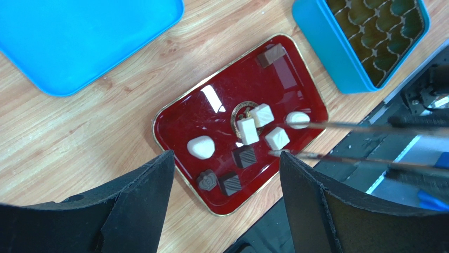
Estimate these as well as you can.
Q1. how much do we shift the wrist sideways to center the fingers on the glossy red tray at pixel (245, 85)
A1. right: 0.025 m

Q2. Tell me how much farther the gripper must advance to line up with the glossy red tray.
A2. 0.173 m

